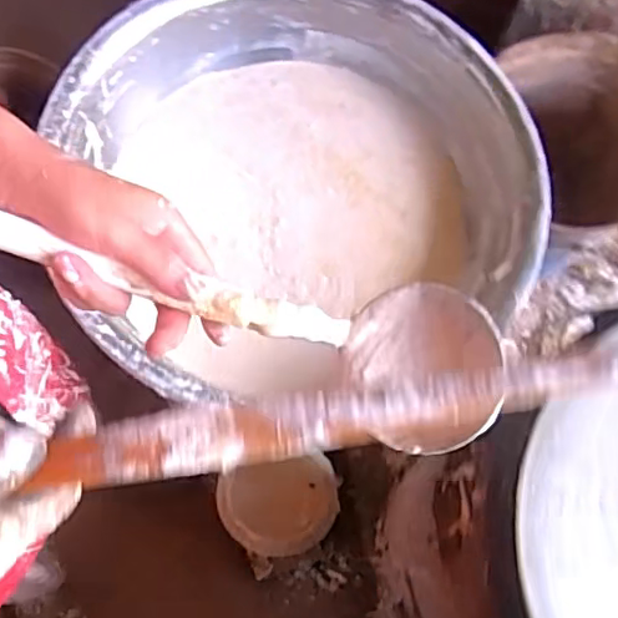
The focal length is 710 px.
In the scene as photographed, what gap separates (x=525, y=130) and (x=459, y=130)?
8.1 centimetres

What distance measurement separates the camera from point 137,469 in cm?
31.5

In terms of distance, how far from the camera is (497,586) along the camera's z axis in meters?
0.498

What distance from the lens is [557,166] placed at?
4.593 ft

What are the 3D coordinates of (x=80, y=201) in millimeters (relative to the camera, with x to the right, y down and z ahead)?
(-117, -54, 362)

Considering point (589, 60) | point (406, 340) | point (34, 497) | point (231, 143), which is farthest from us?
point (589, 60)

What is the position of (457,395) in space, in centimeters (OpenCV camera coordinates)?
(6.7, 4.0, 32.4)

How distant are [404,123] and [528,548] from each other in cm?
58.5

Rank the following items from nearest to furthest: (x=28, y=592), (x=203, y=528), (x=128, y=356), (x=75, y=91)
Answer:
1. (x=128, y=356)
2. (x=75, y=91)
3. (x=28, y=592)
4. (x=203, y=528)

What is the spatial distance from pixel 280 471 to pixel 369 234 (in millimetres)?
314

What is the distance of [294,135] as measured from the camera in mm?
888

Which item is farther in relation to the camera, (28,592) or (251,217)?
(28,592)

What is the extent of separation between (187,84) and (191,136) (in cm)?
7.3

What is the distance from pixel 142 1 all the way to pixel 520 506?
25.62 inches

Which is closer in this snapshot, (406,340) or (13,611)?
(406,340)

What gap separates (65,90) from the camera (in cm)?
76.2

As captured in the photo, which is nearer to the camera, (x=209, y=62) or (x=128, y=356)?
(x=128, y=356)

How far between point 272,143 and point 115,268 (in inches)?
21.26

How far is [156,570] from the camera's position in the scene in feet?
4.112

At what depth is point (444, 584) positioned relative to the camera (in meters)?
0.657

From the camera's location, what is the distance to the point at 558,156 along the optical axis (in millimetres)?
1381

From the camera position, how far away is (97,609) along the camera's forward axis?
1.235 metres

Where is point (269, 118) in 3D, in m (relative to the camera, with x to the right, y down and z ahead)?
(-0.050, -0.231, 0.893)
